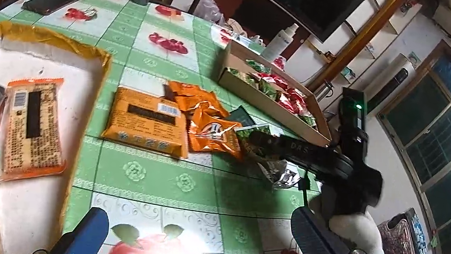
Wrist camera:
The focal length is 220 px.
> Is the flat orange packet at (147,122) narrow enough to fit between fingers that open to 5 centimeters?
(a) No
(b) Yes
(a) No
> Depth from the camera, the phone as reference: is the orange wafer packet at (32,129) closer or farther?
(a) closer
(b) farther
(a) closer
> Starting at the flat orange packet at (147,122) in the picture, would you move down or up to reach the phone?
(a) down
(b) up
(b) up
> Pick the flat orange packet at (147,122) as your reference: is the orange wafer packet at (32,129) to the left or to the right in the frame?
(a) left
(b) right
(a) left
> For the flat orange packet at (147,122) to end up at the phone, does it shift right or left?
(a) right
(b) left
(b) left
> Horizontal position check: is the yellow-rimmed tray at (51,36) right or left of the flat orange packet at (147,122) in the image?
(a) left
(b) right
(a) left
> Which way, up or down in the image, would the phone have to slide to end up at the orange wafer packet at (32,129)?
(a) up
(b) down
(b) down
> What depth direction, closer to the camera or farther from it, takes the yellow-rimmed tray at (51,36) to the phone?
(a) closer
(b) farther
(b) farther
